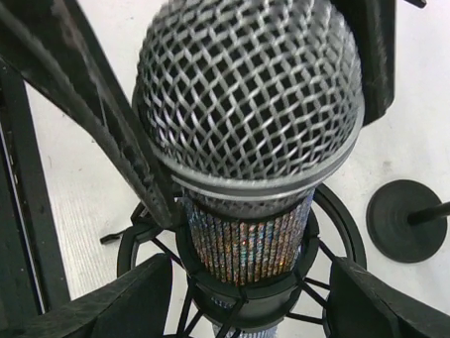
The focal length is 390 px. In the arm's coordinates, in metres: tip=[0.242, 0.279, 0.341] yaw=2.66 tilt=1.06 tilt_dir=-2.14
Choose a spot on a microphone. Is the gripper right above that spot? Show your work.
Microphone: pixel (250, 108)
Spot straight below the gripper: (250, 265)
Offset right in the image: about -0.013 m
Offset up in the image: about 0.023 m
Image right, in the arm's axes = (cos(yaw), sin(yaw)) = (cos(2.66), sin(2.66)) = (-0.886, 0.463)
Image up, in the arm's axes = (-sin(yaw), cos(yaw)) = (-0.463, -0.886)
Move = offset right * image right + offset up * image up = -0.013 * (-0.886, 0.463) + 0.023 * (-0.463, -0.886) = (0.001, -0.026) m
Goal = tip + move = (0.242, 0.279) + (0.001, -0.026) = (0.243, 0.253) m
Length of the move = sqrt(0.001^2 + (-0.026)^2) = 0.026 m
Lined up (within 0.02 m)? 0.026 >= 0.02, so no
